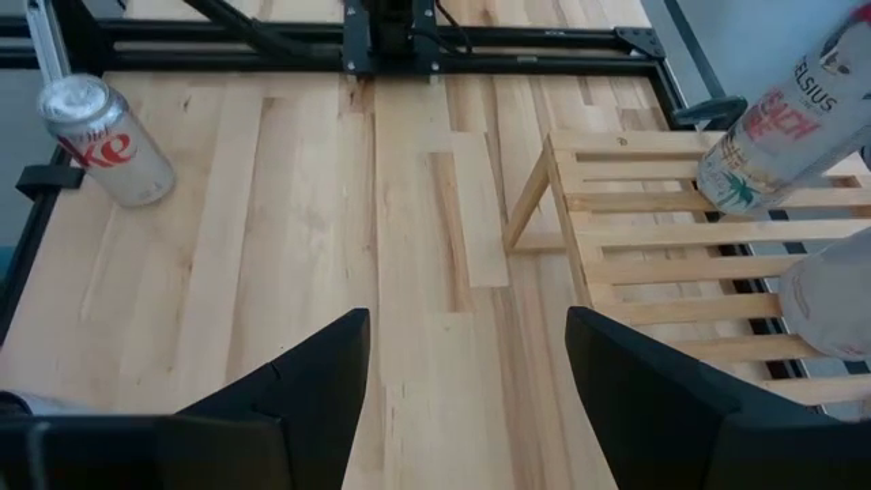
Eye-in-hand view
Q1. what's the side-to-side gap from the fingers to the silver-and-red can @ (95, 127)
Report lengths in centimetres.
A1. 29.6 cm left

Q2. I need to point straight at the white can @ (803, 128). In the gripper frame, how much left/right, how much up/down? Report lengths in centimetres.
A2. 19.3 cm right, then 3.3 cm up

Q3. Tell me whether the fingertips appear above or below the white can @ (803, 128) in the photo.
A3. below

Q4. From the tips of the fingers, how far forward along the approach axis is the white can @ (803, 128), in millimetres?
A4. 152 mm

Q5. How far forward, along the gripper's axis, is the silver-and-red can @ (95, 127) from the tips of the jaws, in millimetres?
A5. 287 mm

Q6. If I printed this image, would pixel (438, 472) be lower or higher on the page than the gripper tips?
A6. lower

